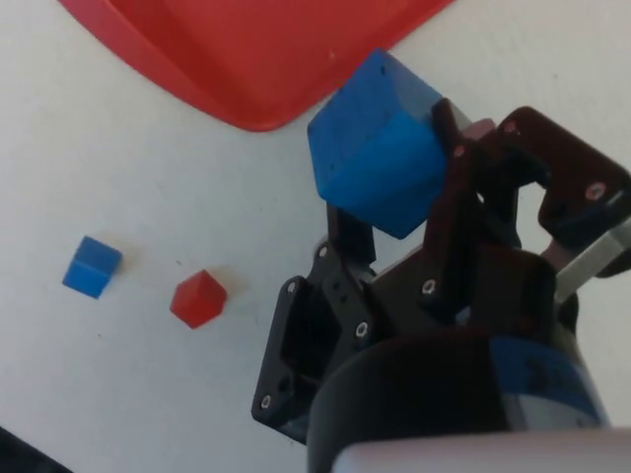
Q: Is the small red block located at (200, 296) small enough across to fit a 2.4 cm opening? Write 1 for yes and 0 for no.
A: 0
